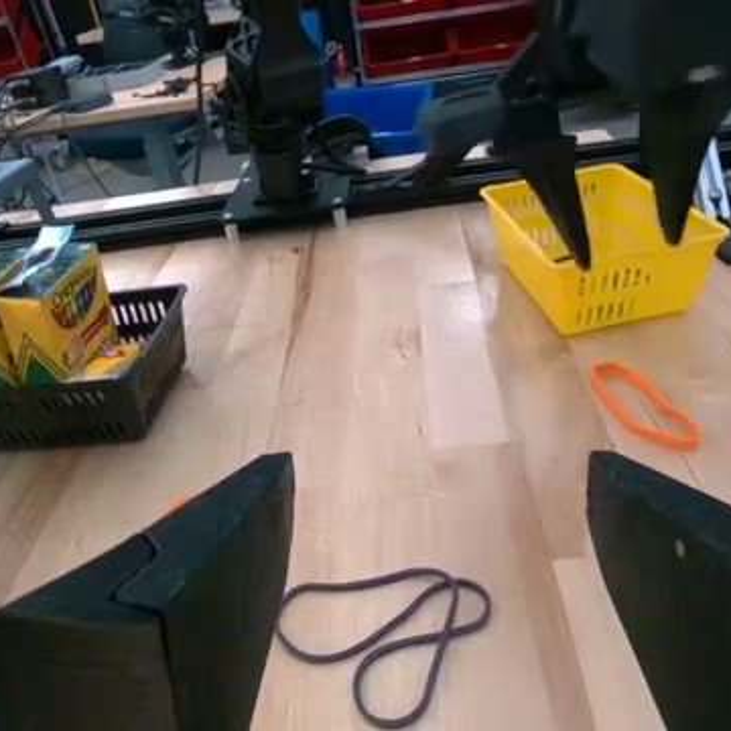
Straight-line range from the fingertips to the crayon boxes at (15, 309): 31.6 centimeters.
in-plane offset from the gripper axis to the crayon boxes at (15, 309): Left 20.6 centimeters; down 3.2 centimeters.
